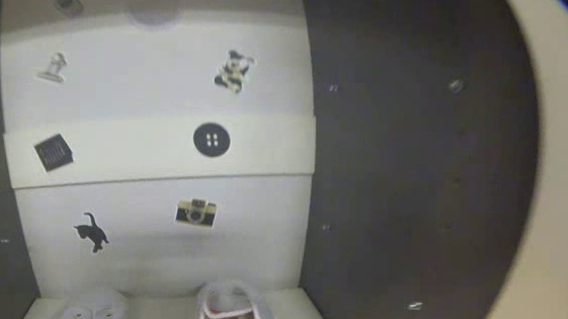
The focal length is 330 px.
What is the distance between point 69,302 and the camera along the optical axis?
10.25 inches

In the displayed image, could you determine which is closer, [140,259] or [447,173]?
[447,173]

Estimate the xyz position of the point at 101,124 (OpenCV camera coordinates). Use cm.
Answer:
(-18.1, -5.0, 30.5)

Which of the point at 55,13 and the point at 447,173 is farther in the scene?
the point at 55,13

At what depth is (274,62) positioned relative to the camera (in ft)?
1.167

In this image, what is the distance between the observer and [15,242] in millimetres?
261

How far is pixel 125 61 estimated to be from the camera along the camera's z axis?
0.307 meters

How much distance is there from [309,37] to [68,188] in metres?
0.331

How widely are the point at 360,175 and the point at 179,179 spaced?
0.604ft

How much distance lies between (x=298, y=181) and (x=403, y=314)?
21.0 cm

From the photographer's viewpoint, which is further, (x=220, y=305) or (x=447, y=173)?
(x=220, y=305)

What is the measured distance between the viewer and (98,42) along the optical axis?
296 mm

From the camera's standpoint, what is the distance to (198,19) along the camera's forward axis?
32.7 cm

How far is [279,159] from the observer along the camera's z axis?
14.52 inches

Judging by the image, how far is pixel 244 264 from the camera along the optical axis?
0.373 m

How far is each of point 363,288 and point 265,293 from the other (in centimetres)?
16.2

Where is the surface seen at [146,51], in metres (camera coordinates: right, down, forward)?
(-0.130, -0.137, 0.313)

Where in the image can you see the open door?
(566, 242)
